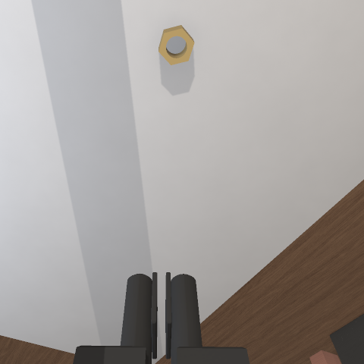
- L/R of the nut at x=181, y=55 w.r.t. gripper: Right.
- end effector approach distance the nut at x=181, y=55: 203 mm.
